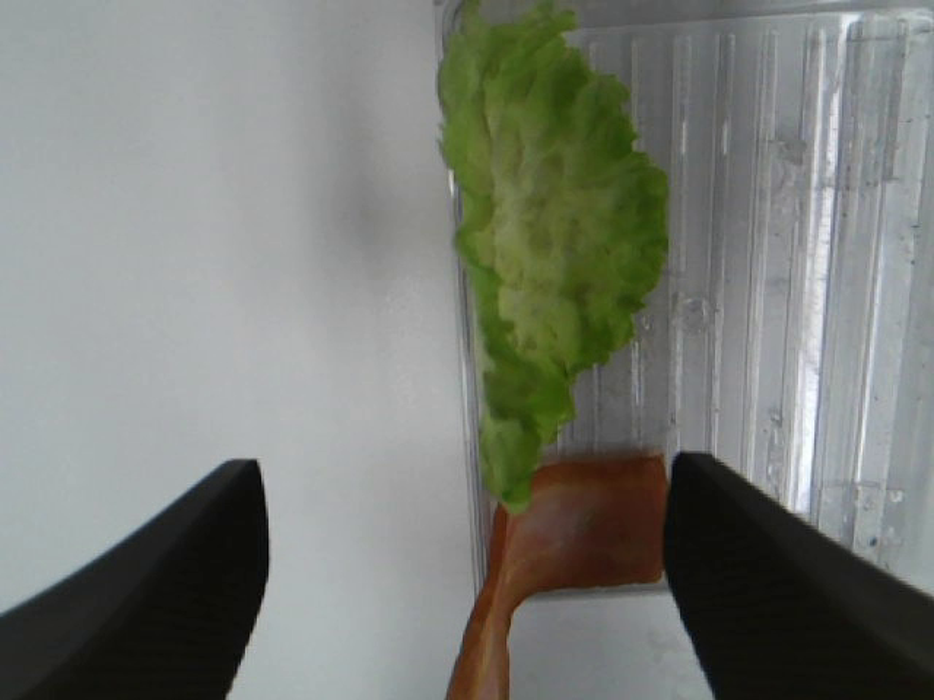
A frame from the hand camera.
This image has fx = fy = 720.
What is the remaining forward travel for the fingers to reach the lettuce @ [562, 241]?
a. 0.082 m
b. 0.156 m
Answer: a
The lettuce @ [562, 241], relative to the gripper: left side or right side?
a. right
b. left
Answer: a
